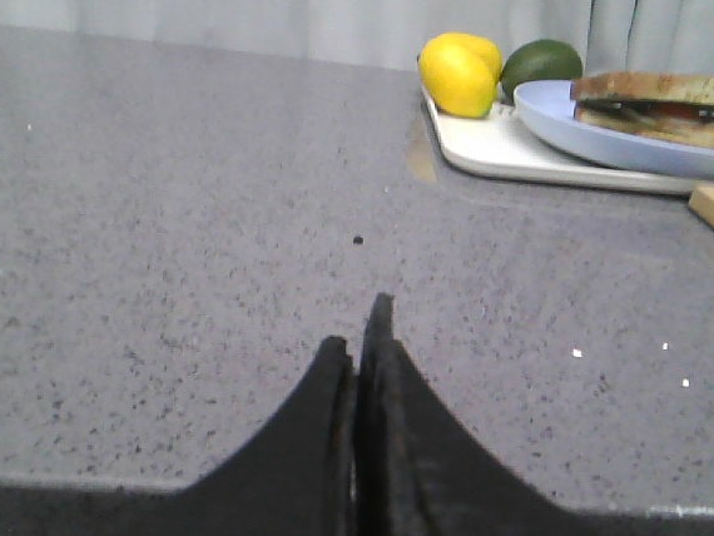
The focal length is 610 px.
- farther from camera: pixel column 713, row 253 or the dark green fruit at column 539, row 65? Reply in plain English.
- The dark green fruit at column 539, row 65 is the farther one.
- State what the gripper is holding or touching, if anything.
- The gripper doesn't appear to be holding anything.
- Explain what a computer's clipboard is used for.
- It temporarily stores copied or cut data so that it can be pasted elsewhere.
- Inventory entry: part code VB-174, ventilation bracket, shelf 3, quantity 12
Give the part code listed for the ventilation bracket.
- The part code for the ventilation bracket is VB-174.
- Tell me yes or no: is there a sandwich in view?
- Yes, there is
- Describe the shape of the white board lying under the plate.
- Flat with rounded corners
